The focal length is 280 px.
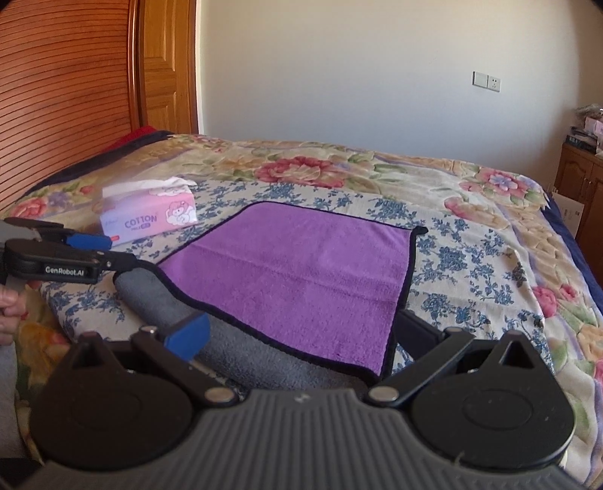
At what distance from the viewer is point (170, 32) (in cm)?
131.5

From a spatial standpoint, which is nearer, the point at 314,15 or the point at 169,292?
the point at 169,292

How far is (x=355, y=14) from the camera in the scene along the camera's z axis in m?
1.19

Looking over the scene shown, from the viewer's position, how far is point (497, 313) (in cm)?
25.4

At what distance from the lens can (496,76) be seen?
107.1 centimetres

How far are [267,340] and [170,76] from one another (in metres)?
1.97

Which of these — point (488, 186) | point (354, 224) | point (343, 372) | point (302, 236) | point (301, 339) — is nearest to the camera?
point (343, 372)

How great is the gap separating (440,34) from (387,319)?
1660mm

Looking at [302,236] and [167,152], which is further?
[167,152]

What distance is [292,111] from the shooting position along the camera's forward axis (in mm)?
1671

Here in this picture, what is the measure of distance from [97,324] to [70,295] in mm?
85

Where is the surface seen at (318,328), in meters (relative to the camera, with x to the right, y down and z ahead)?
(0.014, 0.075, 0.249)

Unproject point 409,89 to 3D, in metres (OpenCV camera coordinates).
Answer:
(0.609, -0.904, 1.341)

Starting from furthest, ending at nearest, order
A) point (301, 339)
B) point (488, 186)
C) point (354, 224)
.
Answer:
1. point (488, 186)
2. point (354, 224)
3. point (301, 339)

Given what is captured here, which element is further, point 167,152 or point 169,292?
point 167,152

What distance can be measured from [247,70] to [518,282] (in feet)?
6.34

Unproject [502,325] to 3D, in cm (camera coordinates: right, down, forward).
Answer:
(22.1, 8.7, 24.3)

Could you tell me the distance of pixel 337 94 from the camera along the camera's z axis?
1.51 metres

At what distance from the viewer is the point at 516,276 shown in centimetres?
31.8

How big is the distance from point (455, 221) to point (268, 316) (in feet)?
1.28

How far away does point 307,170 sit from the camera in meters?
0.77

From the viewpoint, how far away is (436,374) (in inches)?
2.47

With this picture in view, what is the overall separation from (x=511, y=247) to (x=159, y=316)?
1.747ft
